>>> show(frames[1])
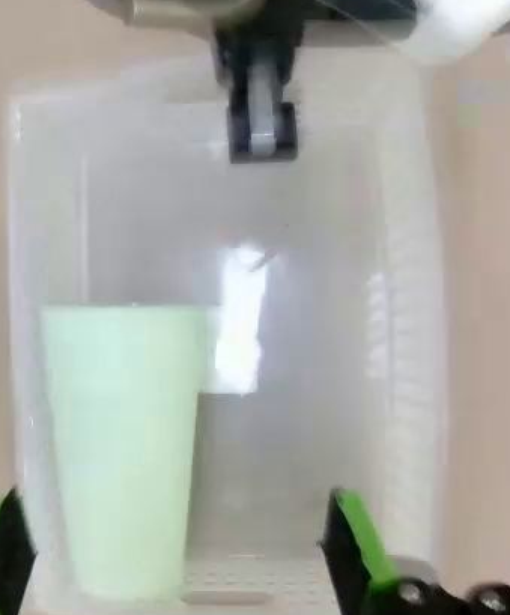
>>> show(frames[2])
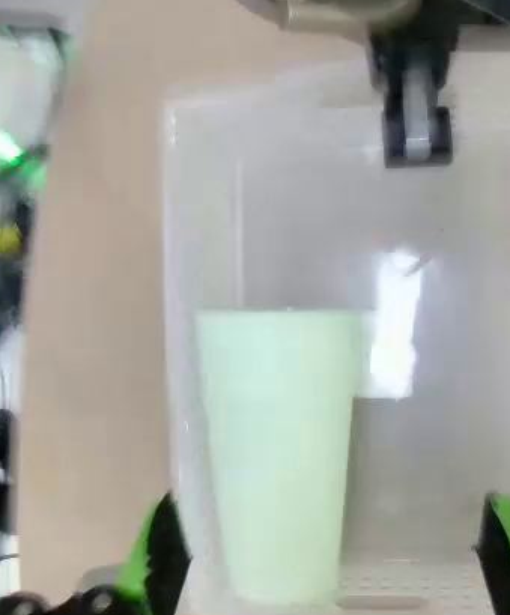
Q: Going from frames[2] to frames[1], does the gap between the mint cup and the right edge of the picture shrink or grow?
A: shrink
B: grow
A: B
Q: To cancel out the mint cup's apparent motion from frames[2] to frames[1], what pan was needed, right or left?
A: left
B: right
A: A
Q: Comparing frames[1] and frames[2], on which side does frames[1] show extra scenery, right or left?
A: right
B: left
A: A
